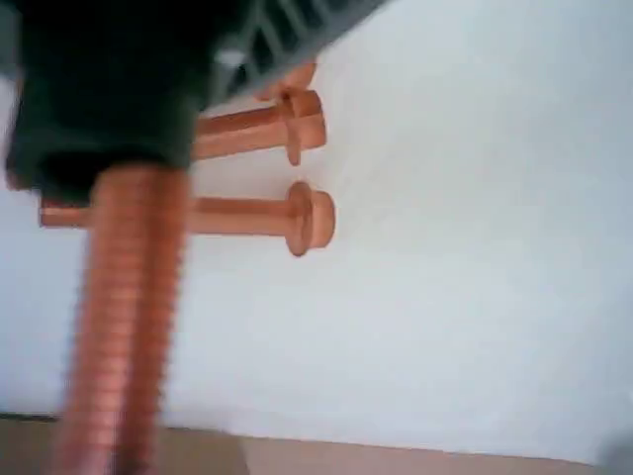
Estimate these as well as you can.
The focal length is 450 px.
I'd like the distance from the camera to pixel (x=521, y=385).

That's 7.1 inches.

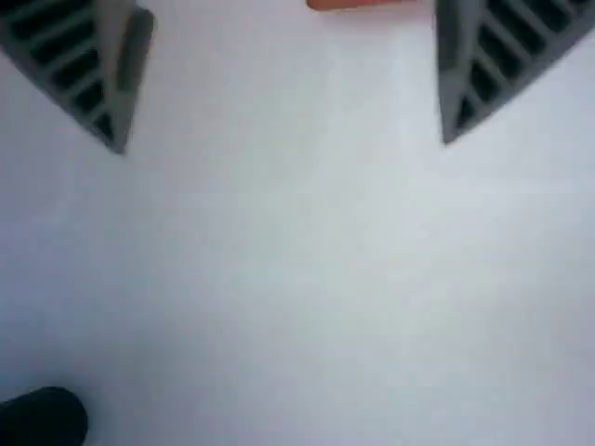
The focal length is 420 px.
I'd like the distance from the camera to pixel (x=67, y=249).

That's 7.7 inches.

